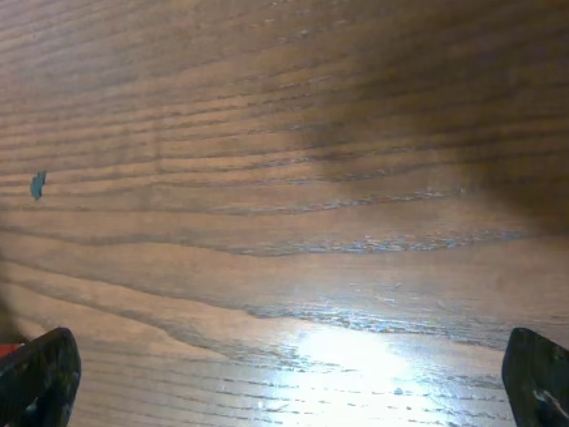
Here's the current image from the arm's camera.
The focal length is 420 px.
The point at (x=393, y=140) or the point at (x=529, y=384), which one's closer?
=> the point at (x=529, y=384)
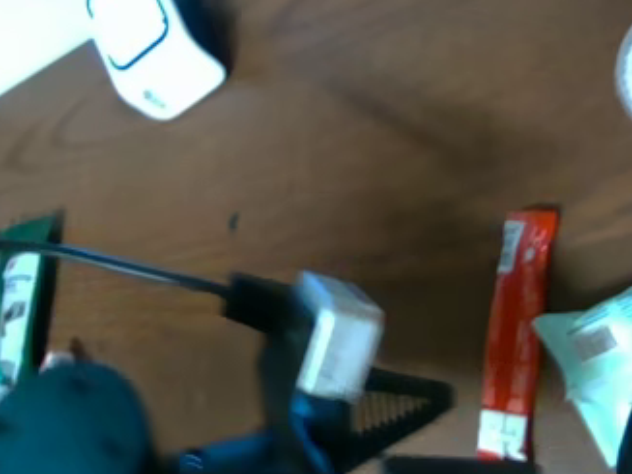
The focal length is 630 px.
The point at (x=43, y=449) or the point at (x=402, y=95), which one's closer?
=> the point at (x=43, y=449)
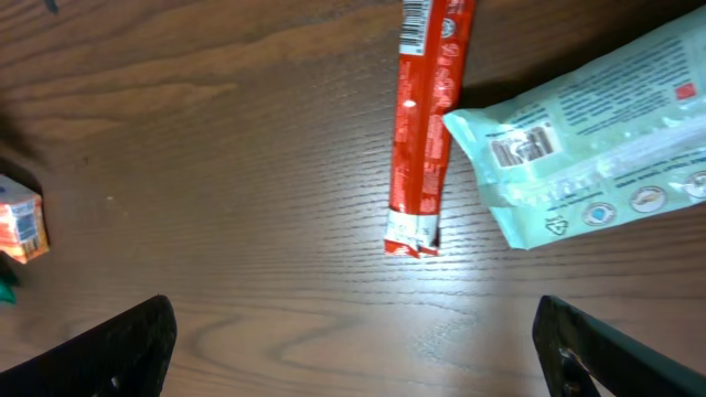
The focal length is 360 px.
The point at (x=417, y=84) or the point at (x=455, y=323), which one's closer?
=> the point at (x=417, y=84)
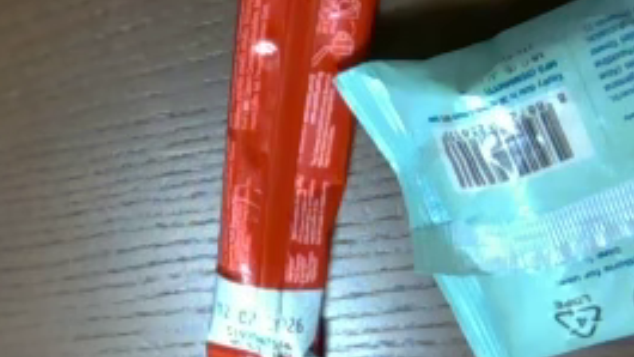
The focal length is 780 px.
The point at (x=68, y=300) or the point at (x=233, y=111), which one's closer?
=> the point at (x=233, y=111)
